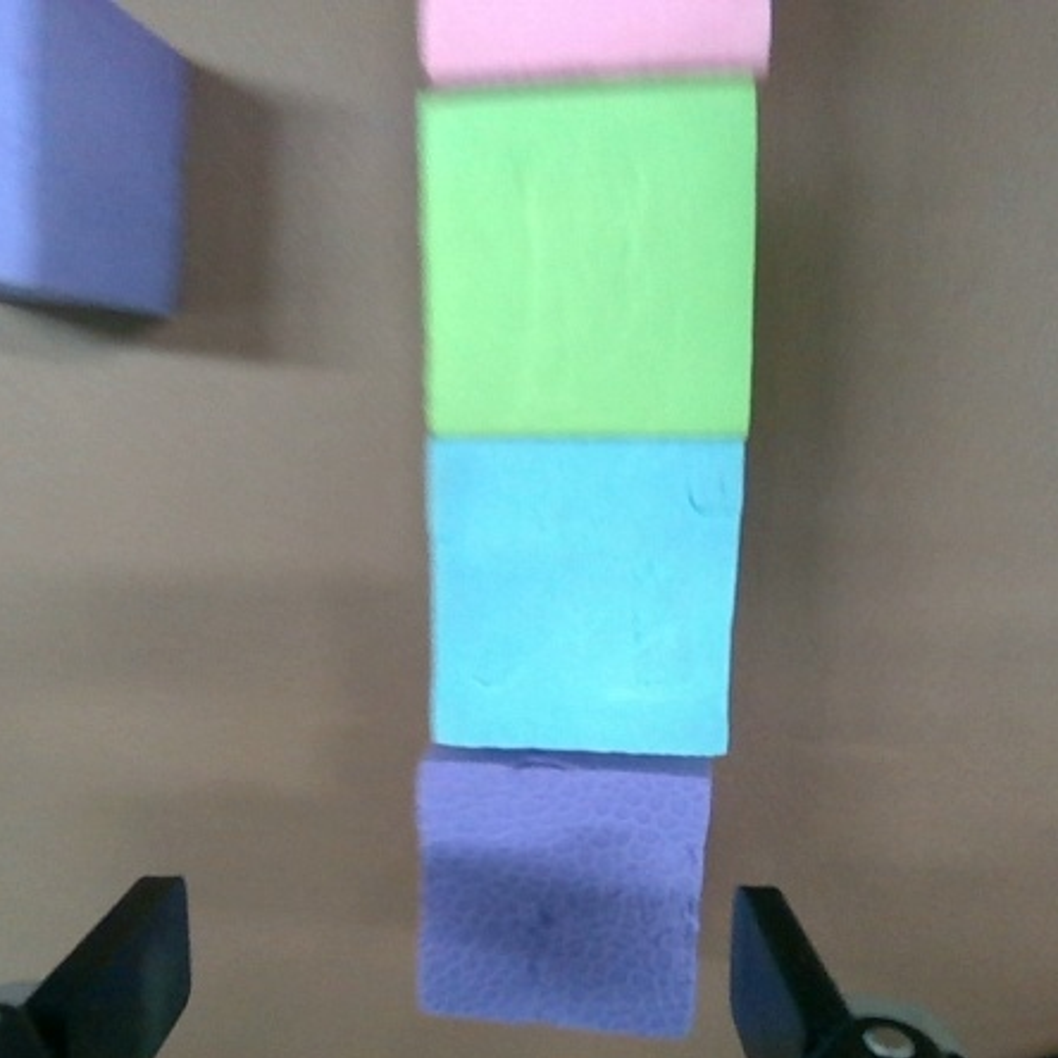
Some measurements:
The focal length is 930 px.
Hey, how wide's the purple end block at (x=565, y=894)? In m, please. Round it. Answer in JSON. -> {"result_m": 0.06}
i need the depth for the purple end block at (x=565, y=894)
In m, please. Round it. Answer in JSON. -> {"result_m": 0.18}
